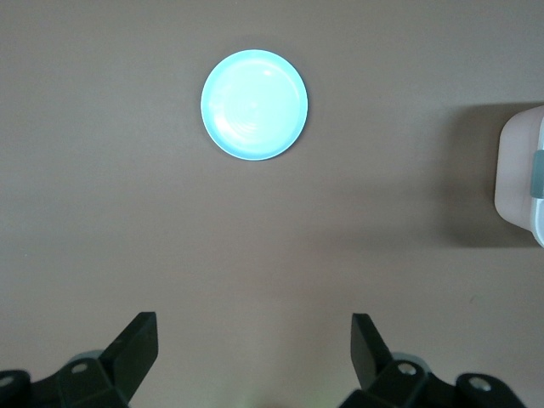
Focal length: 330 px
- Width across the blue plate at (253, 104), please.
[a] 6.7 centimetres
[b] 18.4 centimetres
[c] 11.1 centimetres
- [b] 18.4 centimetres
